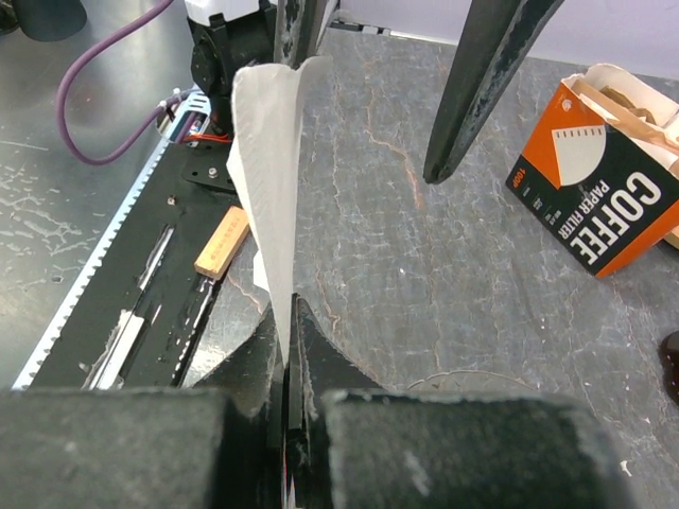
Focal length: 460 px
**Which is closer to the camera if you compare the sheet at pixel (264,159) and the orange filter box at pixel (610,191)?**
It looks like the sheet is nearer.

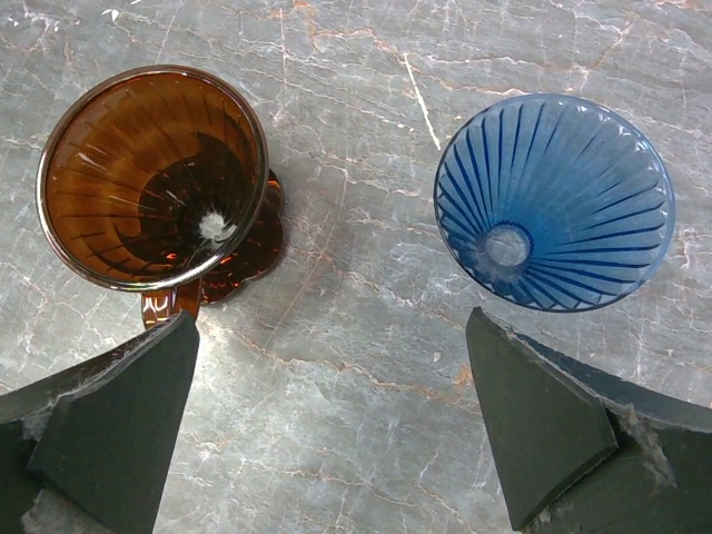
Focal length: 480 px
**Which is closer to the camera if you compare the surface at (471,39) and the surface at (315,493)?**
It looks like the surface at (315,493) is nearer.

